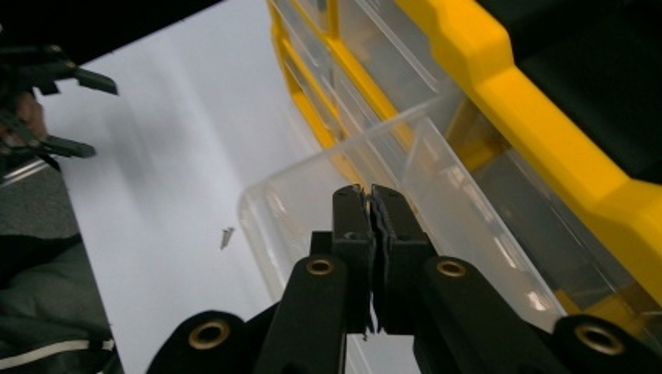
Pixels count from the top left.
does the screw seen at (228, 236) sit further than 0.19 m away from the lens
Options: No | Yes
Yes
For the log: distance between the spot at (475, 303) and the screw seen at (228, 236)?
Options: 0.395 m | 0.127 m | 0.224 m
0.395 m
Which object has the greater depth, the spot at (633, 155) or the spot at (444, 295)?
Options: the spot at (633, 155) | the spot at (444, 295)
the spot at (633, 155)
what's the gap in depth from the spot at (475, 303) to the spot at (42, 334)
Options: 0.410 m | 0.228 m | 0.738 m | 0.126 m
0.410 m
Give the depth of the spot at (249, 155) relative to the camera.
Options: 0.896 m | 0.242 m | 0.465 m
0.465 m
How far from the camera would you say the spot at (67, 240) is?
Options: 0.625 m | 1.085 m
0.625 m
